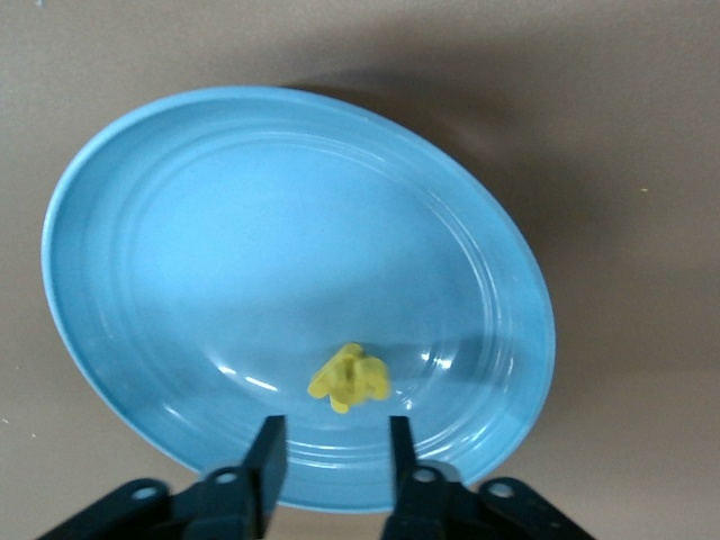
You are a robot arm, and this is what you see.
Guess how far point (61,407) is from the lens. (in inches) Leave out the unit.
10

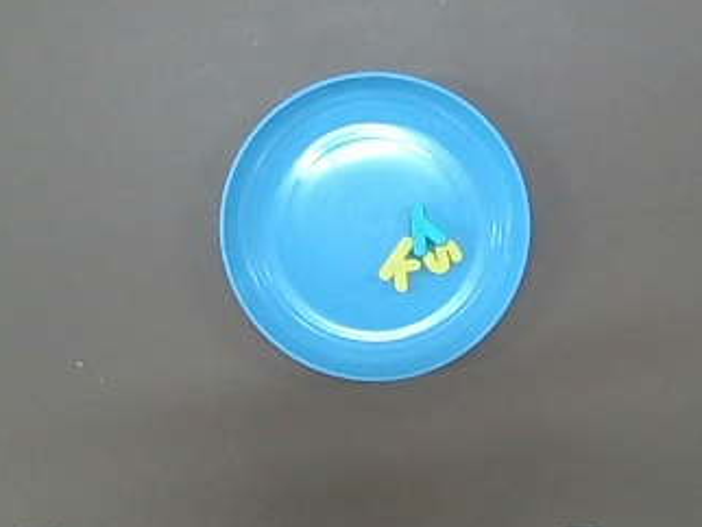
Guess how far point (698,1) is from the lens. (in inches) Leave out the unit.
21

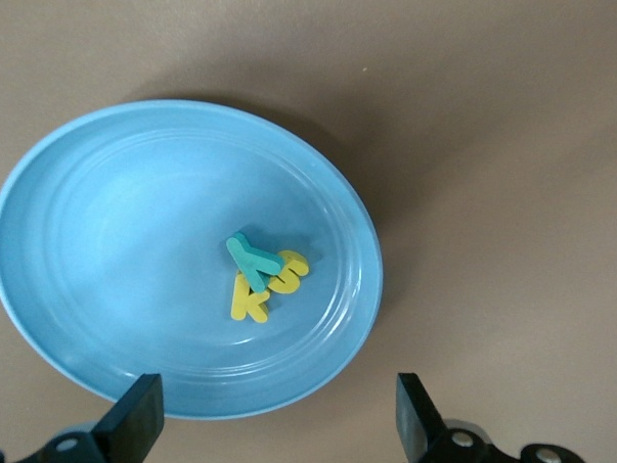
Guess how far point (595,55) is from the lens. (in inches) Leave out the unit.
8

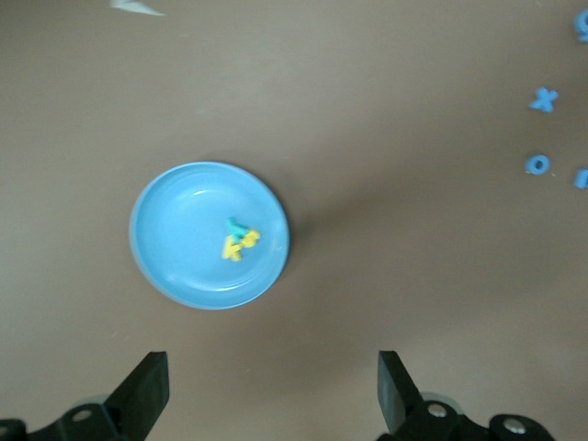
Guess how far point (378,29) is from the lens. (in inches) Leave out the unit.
16

